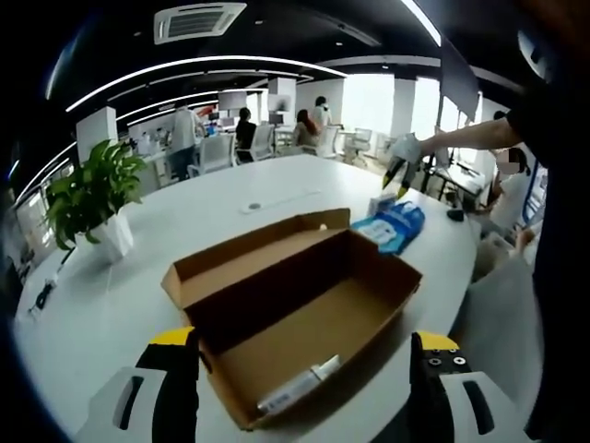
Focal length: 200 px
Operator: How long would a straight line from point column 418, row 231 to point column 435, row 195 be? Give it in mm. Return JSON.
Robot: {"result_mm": 2100}
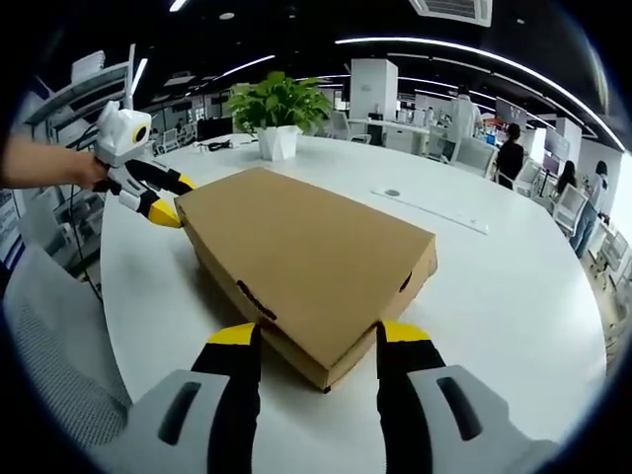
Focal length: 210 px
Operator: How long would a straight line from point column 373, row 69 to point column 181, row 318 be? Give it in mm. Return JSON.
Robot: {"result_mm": 6266}
